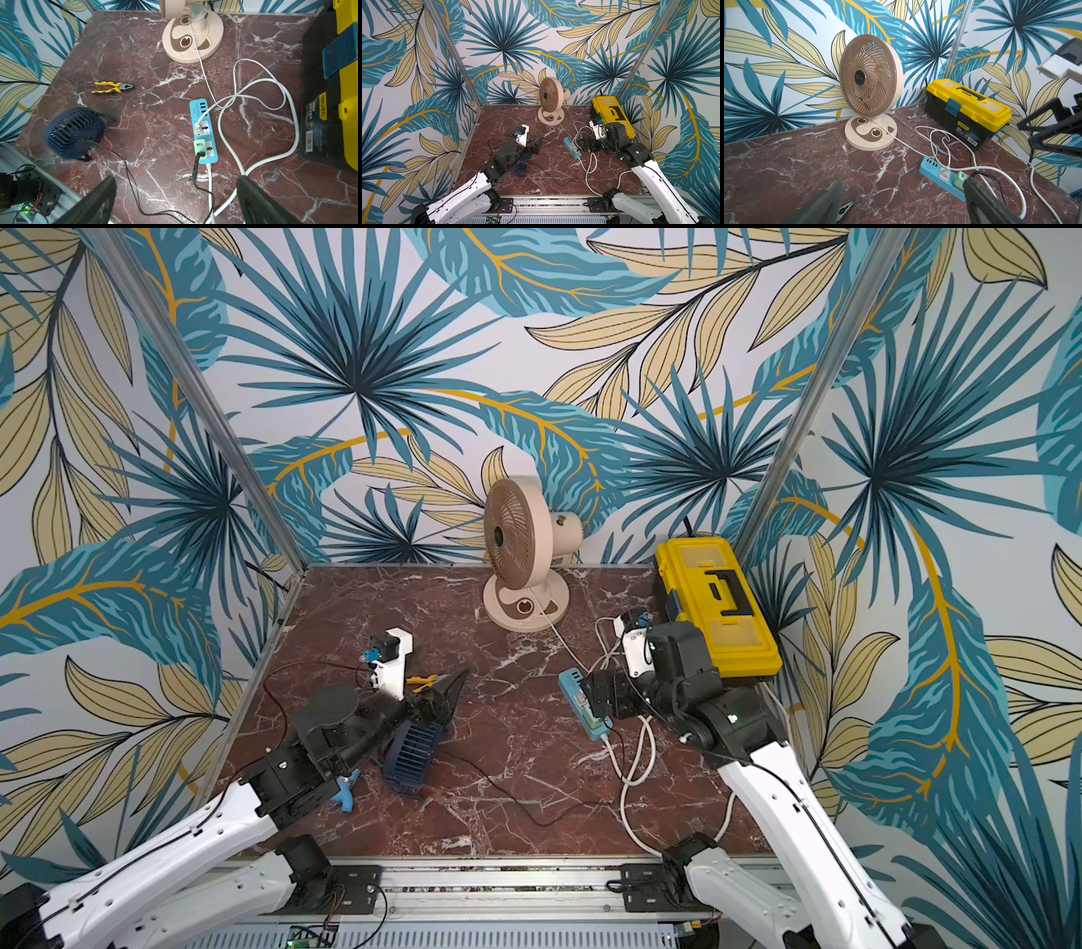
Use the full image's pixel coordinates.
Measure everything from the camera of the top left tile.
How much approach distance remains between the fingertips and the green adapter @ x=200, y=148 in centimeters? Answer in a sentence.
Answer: Counting only the direction the gripper points, the green adapter @ x=200, y=148 is ahead of the jaw tips by 14.7 centimetres.
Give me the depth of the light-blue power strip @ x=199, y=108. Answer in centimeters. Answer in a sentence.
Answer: The estimated depth of the light-blue power strip @ x=199, y=108 from the camera is 34.8 centimetres.
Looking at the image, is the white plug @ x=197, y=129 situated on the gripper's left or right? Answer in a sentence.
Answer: Measured against the claw, the white plug @ x=197, y=129 lies right.
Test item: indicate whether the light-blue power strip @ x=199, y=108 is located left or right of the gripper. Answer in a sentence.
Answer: In the photo, the light-blue power strip @ x=199, y=108 is found to the right of the gripper.
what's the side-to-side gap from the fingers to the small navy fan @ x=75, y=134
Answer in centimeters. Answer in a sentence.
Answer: With respect to the gripper tips, the lateral displacement of the small navy fan @ x=75, y=134 is 25.6 centimetres left.
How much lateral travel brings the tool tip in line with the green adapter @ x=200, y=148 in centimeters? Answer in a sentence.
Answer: The left/right gap between the gripper fingers and the green adapter @ x=200, y=148 measures 5.2 centimetres right.
